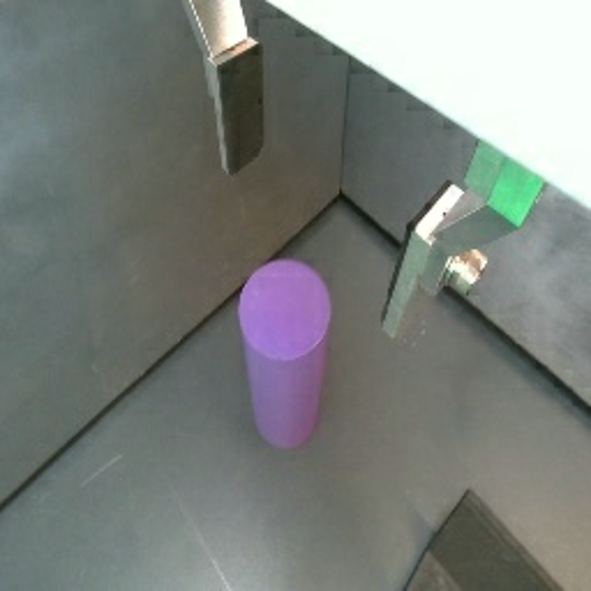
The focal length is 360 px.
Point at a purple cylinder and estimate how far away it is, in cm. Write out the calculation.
Pixel: (285, 310)
Opposite edges: (245, 353), (326, 353)
Size in the image = 326 − 245 = 81 px
Real size ≈ 4.4 cm
Depth = focal length × real size ÷ size in the image = 360 × 4.4 ÷ 81 = 19.6 cm
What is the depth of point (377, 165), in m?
0.348
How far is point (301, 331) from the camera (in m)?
0.189
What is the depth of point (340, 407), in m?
0.277
